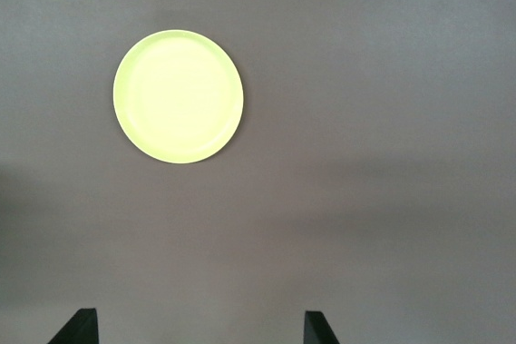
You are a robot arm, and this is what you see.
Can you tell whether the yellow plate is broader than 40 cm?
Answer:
no
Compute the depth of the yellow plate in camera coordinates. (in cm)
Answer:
approximately 51.0 cm
